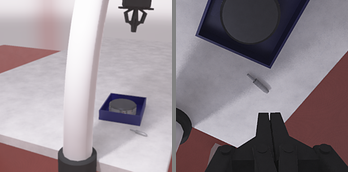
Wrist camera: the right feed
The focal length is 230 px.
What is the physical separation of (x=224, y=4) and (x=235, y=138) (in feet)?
0.913

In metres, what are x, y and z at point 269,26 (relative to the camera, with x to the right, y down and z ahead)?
(0.011, -0.084, 0.323)

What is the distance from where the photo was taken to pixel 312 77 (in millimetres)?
409

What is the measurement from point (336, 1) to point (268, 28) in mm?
112

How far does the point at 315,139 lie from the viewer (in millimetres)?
1699

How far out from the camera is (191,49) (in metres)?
0.378

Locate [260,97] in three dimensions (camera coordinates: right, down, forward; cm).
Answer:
(-0.3, 2.1, 42.9)

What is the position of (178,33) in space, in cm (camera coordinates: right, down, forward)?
(-13.5, -8.5, 36.3)

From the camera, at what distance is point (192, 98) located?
428 mm

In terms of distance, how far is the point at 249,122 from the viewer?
0.459m

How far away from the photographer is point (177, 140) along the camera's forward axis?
0.409m

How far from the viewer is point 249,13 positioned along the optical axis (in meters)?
0.313

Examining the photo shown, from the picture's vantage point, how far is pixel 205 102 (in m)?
0.433

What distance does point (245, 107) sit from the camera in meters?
0.440

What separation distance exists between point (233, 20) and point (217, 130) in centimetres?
24.3
